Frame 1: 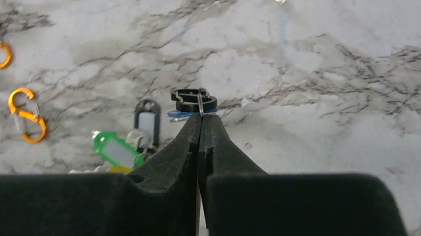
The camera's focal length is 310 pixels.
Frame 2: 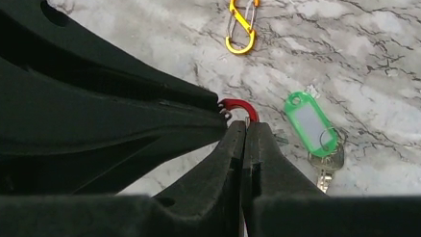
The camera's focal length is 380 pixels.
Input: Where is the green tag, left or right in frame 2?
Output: right
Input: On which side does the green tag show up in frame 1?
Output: left
